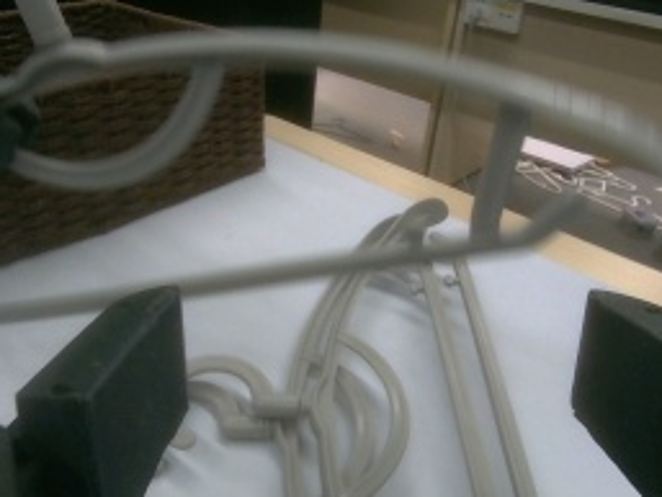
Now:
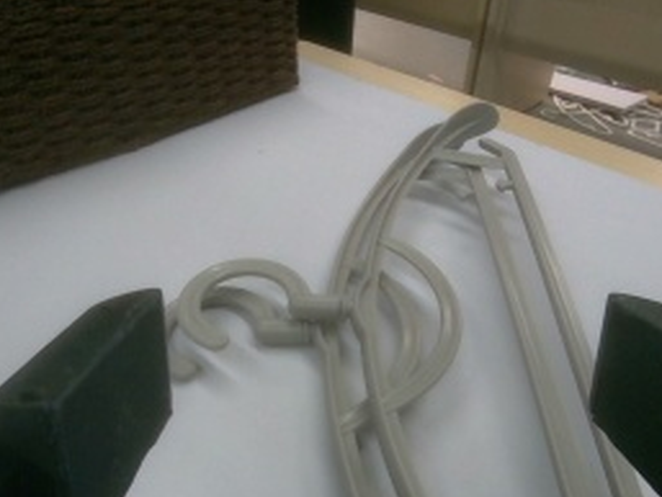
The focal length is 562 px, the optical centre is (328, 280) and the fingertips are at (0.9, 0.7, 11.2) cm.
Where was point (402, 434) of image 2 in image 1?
out of view
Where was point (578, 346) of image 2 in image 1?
[511, 441]
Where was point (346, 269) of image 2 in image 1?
[306, 362]
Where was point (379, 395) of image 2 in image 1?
[334, 494]
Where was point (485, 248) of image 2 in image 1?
[432, 339]
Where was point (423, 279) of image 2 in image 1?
[375, 374]
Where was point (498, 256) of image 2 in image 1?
[443, 347]
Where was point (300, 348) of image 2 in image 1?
[261, 443]
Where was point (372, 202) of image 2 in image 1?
[330, 293]
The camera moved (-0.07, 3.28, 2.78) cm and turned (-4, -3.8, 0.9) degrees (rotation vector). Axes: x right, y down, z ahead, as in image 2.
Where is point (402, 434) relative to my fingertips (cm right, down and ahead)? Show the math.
Match in image 1: out of view, so can't triangulate
Depth by eye ~ 23.1 cm
Right of the camera = (x - centre x) * depth / focal length = (402 - 328) * 23.1 / 562 = 3.0 cm
Down from the camera = (y - centre y) * depth / focal length = (434 - 280) * 23.1 / 562 = 6.3 cm
From the fingertips = (right, down, depth) - fingertips = (3.0, 6.3, 23.1) - (0.9, 0.7, 11.2) = (2.1, 5.6, 11.9) cm
Is that point where the fingertips would close? no
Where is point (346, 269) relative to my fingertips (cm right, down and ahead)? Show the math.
Match in image 1: (306, 362)
Lens distortion: small
Corrected for the turn = (306, 362) rotated by (4, 3.8, -0.9) degrees = (344, 322)
Shift in y = 322 - 269 = 53 px
Pixels from centre = 322 - 280 = 42 px
Depth = (focal length * move down - pixels from centre * move ahead) / shift = (562 * 3.28 - 42 * 2.78) / 53 = (1843.36 - 116.76) / 53 = 1726.6 / 53 = 32.6 cm
Right of the camera = (x - centre x) * depth / focal length = (346 - 328) * 32.6 / 562 = 1.0 cm
Down from the camera = (y - centre y) * depth / focal length = (269 - 280) * 32.6 / 562 = -0.6 cm
From the fingertips = (right, down, depth) - fingertips = (1.0, -0.6, 32.6) - (0.9, 0.7, 11.2) = (0.1, -1.3, 21.4) cm
Is that point where the fingertips would close? no
